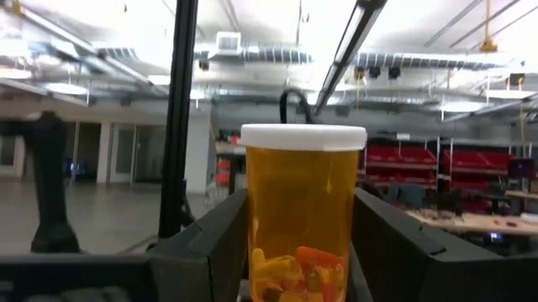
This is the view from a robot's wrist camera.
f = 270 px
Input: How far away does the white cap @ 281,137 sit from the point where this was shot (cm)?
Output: 8.5 cm
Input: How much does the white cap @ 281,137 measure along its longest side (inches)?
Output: 1.7 in
